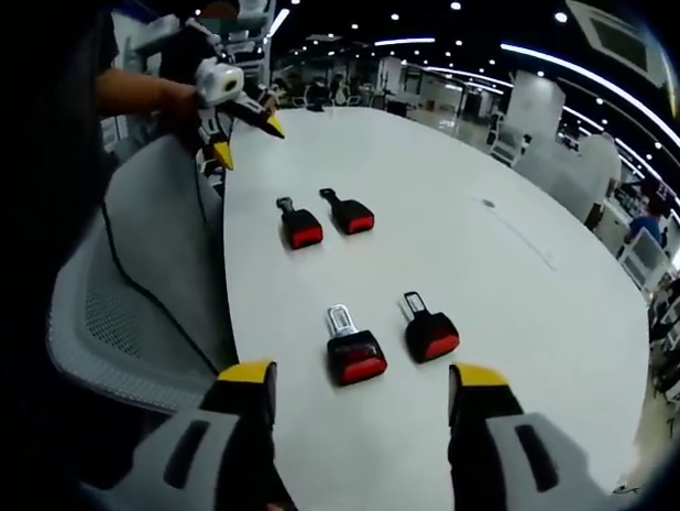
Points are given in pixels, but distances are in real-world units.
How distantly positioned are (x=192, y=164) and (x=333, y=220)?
298 millimetres

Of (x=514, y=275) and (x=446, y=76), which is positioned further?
(x=446, y=76)

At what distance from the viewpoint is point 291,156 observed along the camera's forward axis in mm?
635

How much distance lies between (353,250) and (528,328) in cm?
29.7

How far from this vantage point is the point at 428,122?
4.606 m

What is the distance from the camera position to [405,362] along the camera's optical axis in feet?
0.727

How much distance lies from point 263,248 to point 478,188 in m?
0.599

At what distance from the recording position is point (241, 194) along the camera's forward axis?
0.462 m

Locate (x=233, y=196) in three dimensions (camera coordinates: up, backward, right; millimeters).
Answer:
(127, -455, -229)

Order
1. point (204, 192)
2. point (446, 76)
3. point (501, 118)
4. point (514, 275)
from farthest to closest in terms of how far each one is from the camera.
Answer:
point (446, 76) > point (501, 118) > point (204, 192) > point (514, 275)

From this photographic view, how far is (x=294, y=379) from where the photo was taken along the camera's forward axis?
20.4cm

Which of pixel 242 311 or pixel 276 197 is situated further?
pixel 276 197

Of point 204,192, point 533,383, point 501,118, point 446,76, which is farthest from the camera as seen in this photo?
point 446,76

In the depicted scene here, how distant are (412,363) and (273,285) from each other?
19.2cm

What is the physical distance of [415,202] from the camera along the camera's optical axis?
18.50 inches

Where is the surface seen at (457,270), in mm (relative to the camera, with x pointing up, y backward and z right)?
(-22, -326, 180)

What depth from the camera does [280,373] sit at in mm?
207

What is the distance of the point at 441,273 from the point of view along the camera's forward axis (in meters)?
0.320

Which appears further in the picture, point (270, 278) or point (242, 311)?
point (270, 278)

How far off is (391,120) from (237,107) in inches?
47.84

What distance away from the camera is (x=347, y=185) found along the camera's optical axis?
500 mm

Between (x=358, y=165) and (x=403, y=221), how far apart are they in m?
0.271

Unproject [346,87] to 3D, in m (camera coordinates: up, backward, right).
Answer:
(4.103, -4.619, 0.094)
